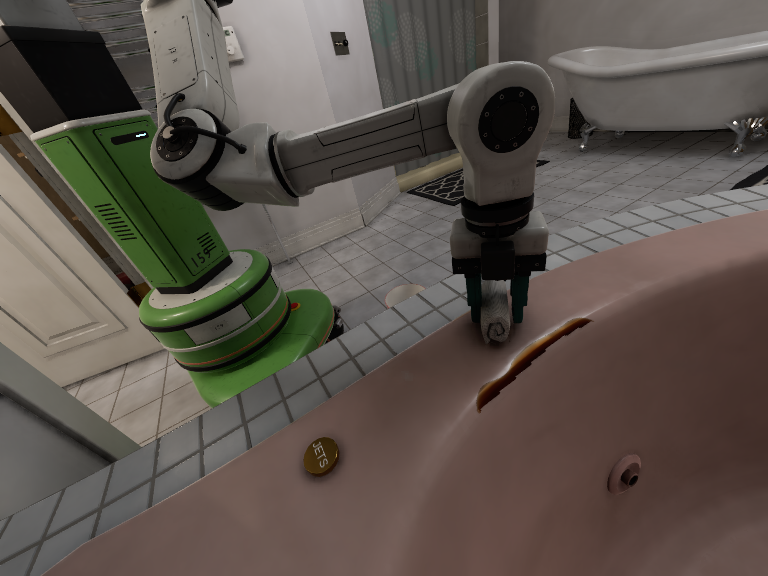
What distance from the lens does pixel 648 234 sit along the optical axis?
1.715ft

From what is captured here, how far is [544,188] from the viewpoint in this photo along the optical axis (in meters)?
2.155

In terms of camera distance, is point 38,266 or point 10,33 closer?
point 10,33

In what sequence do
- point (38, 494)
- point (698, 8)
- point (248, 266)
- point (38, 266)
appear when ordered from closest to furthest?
point (38, 494)
point (248, 266)
point (38, 266)
point (698, 8)

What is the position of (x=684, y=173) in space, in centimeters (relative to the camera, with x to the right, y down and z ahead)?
(192.4, -73.3, 187.5)

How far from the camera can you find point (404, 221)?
221.4 cm

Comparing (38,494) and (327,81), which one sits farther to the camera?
(327,81)

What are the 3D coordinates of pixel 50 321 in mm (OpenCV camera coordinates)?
(-1448, 145, 1271)

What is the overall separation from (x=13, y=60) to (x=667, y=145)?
3.507 metres

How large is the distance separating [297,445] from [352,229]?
2.030m

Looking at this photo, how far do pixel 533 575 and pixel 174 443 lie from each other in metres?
0.479

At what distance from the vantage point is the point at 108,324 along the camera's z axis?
135.4 cm

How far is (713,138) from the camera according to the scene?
2.240 meters

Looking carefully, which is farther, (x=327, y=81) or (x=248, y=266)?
(x=327, y=81)

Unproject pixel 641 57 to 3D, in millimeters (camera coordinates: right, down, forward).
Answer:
(2124, -1901, 2415)

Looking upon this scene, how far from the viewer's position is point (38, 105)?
0.590 m

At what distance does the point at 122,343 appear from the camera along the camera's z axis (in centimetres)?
142.4

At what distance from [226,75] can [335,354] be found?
433 millimetres

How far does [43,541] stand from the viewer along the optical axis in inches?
12.34

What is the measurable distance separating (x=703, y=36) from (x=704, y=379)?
3.281 meters

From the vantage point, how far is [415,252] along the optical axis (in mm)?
1788

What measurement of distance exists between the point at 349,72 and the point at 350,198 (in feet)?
2.664

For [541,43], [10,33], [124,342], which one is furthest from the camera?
[541,43]
